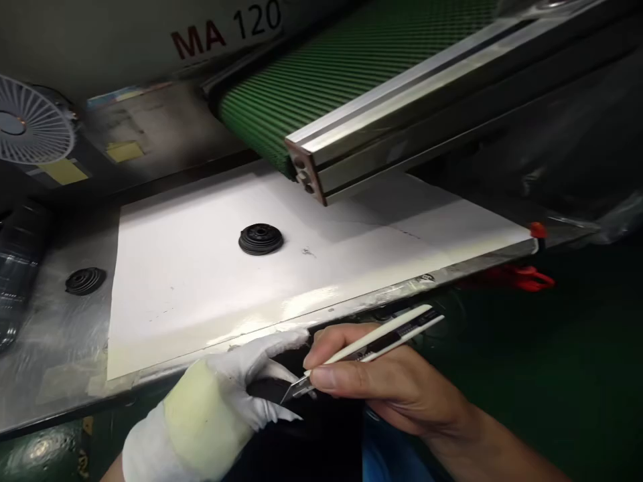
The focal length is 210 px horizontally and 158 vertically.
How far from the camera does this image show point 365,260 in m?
0.32

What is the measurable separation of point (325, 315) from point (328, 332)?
80 mm

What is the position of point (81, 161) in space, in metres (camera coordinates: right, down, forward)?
(-0.533, -0.247, 0.321)

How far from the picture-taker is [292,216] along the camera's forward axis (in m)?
0.37

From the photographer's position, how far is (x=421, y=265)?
0.32 m

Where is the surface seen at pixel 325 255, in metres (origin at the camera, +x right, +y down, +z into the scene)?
(0.003, 0.026, 0.321)

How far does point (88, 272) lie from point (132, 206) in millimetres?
248

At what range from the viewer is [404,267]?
12.46 inches

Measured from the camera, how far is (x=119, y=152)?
0.35 metres

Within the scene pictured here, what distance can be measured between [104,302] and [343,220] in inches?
16.27

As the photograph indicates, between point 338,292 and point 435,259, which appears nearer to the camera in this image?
point 338,292

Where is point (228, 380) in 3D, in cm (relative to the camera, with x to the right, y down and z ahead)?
(-6.4, 13.2, 13.8)

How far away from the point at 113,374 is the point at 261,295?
0.713ft

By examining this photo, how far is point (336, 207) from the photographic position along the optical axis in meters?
0.38

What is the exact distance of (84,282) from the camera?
0.769ft

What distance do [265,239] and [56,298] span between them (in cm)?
38.2

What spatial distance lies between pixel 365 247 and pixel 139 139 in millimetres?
550

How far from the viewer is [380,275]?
305 millimetres

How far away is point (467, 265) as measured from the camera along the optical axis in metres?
0.33
